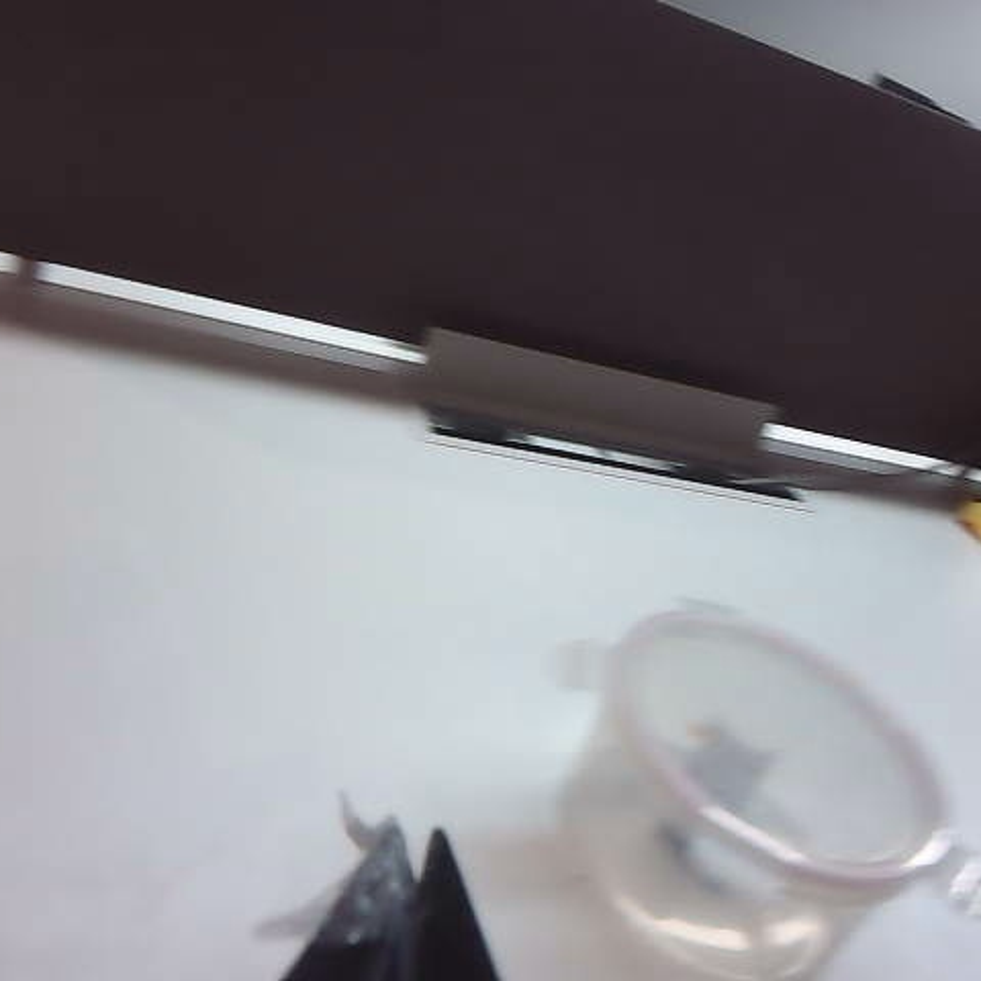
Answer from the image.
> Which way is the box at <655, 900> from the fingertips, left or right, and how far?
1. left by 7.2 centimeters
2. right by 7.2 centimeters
2
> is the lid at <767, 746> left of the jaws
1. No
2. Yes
1
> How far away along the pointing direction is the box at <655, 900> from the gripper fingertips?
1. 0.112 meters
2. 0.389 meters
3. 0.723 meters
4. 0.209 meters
4
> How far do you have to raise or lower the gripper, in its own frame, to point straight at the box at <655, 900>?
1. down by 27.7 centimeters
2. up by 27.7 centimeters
1
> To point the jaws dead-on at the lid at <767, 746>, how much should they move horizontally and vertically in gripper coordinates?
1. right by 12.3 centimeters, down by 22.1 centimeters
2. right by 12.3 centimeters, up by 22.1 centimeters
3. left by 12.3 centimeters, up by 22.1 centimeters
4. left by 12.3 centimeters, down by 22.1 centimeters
1
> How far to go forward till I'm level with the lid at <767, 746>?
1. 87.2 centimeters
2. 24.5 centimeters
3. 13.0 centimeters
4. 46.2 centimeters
2
